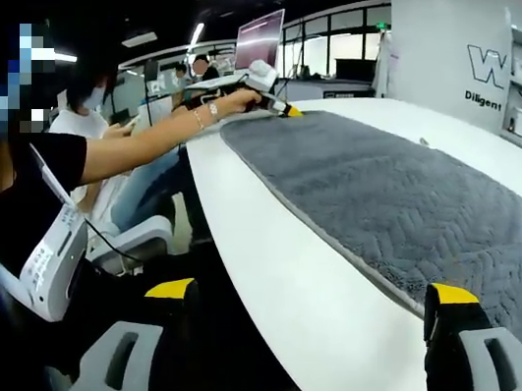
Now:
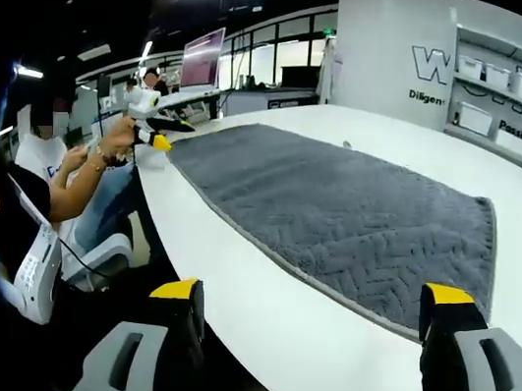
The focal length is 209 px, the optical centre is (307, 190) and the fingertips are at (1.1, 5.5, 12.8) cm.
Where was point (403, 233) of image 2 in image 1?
[501, 252]
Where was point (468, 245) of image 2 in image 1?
out of view
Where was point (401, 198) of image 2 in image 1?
[488, 210]
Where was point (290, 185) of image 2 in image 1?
[376, 181]
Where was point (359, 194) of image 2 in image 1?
[450, 200]
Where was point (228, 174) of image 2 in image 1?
[298, 162]
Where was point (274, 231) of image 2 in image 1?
[371, 238]
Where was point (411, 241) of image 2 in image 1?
[509, 261]
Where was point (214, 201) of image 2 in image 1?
[283, 193]
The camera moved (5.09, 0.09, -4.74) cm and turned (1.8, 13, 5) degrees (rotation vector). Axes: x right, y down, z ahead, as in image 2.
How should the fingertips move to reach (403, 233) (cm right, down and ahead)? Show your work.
In image 1: (501, 252)
Lens distortion: too large to triangulate
Depth by eye ≈ 21.3 cm
Right of the camera ≈ 10.8 cm
Down from the camera ≈ 4.8 cm
Offset = (right, down, depth) − fingertips = (10.8, 4.8, 21.3) − (1.1, 5.5, 12.8) = (9.7, -0.7, 8.5) cm
If I closed now, would that point be between the fingertips? no
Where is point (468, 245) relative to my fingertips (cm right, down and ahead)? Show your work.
In image 1: out of view, so can't triangulate
Depth by eye ≈ 18.9 cm
Right of the camera ≈ 19.3 cm
Down from the camera ≈ 6.6 cm
Offset = (right, down, depth) − fingertips = (19.3, 6.6, 18.9) − (1.1, 5.5, 12.8) = (18.2, 1.1, 6.1) cm
If I closed now, would that point be between the fingertips? no
